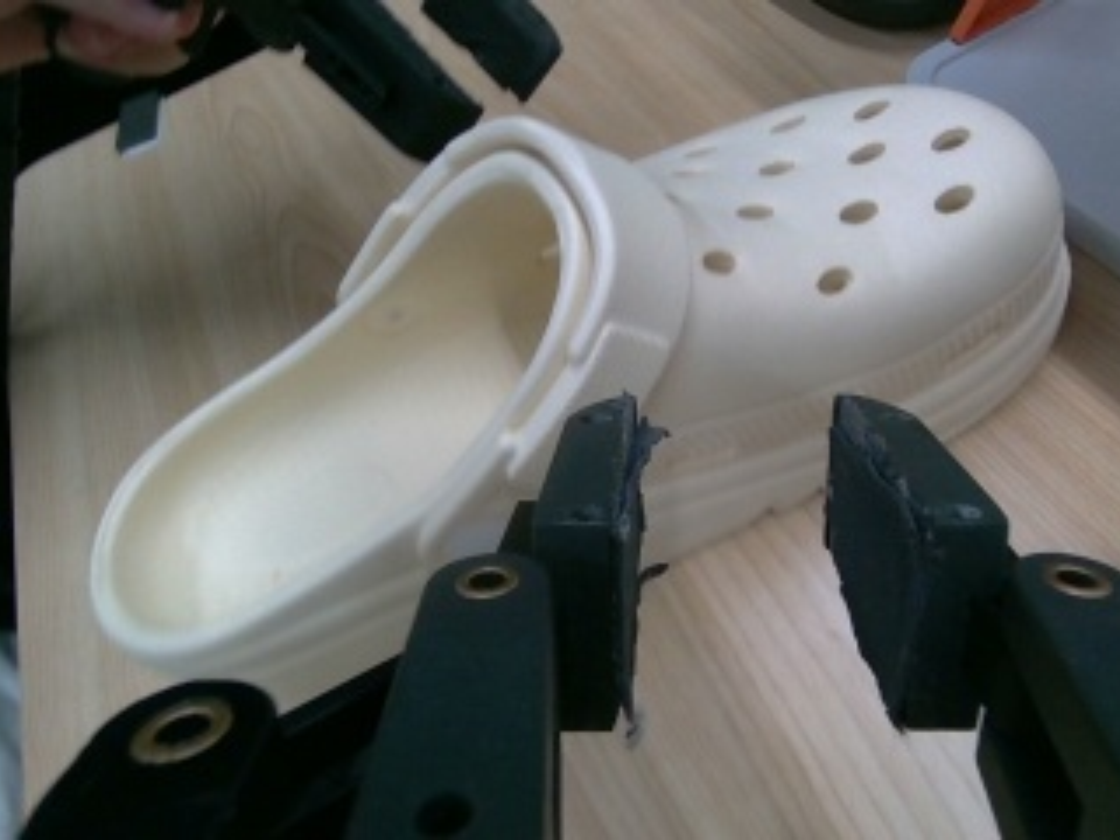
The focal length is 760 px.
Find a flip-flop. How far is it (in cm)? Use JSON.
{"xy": [813, 257], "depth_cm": 16.7}
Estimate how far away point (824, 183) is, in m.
0.180
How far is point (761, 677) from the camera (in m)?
0.187
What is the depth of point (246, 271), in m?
0.311
